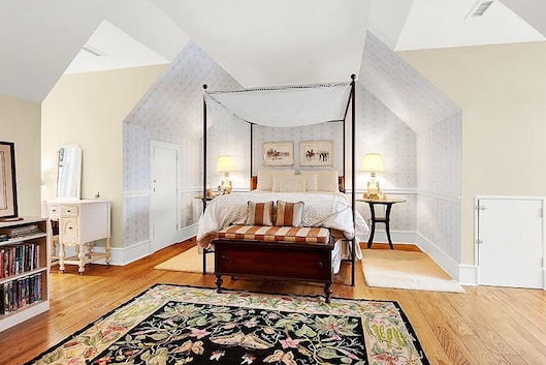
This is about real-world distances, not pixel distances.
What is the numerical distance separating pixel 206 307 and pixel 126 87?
294 centimetres

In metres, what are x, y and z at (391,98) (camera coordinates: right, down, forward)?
(1.78, -1.26, 5.22)

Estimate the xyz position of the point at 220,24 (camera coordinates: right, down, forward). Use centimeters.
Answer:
(-50, -149, 319)

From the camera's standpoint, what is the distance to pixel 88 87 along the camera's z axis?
447cm

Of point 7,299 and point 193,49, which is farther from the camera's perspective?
point 193,49

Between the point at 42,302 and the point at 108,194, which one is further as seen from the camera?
the point at 108,194

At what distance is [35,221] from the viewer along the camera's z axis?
2877 mm

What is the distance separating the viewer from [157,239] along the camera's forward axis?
5279 mm

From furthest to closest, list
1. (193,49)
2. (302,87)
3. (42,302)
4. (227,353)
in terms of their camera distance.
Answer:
(193,49) → (302,87) → (42,302) → (227,353)

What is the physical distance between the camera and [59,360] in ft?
7.08

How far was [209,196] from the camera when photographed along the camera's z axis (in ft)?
20.1

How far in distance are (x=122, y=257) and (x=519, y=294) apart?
450cm

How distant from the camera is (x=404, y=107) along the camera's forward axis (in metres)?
5.09

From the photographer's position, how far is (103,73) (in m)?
4.39

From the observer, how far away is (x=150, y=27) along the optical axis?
11.1 ft

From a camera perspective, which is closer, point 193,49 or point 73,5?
point 73,5

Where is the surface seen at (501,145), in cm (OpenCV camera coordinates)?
(239, -39, 368)

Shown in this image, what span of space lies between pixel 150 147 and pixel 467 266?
171 inches

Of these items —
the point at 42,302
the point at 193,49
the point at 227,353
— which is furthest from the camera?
the point at 193,49

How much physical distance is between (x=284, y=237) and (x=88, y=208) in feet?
8.07

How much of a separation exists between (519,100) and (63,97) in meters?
5.50

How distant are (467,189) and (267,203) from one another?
215cm

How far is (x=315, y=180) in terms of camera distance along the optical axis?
5816 millimetres
